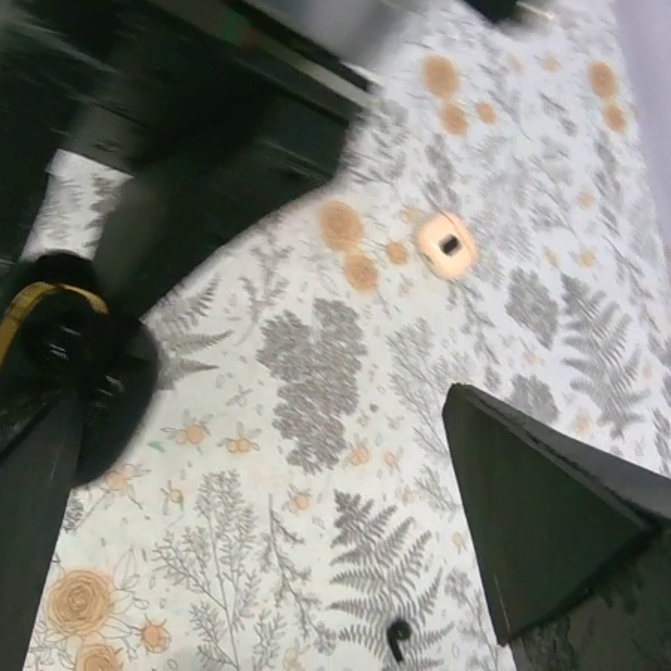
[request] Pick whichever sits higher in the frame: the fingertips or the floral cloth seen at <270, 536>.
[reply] the fingertips
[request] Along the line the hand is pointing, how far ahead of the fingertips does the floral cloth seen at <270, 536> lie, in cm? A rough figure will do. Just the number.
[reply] 9
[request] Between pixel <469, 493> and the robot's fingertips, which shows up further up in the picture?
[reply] the robot's fingertips
